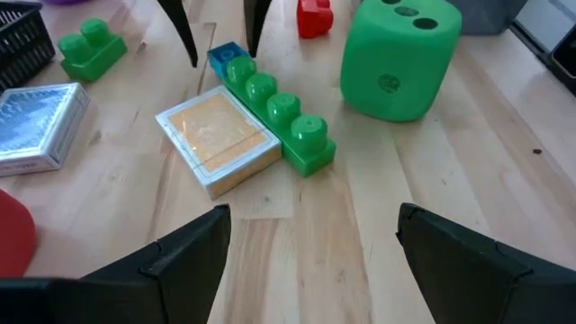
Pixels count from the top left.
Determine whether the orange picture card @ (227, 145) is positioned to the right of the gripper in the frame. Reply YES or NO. NO
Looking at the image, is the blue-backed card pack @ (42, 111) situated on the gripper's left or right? left
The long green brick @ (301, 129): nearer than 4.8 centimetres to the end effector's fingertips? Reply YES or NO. NO
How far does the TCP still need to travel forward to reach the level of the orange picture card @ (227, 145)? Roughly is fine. 12 centimetres
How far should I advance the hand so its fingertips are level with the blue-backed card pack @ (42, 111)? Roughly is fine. 15 centimetres
